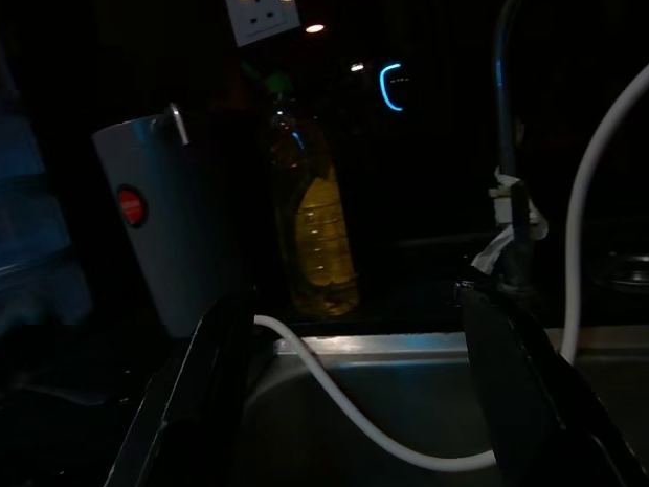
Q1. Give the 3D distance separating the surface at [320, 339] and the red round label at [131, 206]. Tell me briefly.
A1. roughly 24.3 centimetres

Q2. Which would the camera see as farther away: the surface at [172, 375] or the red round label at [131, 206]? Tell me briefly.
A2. The red round label at [131, 206] is the farther one.

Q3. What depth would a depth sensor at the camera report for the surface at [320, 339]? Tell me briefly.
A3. The depth is 44.9 centimetres.

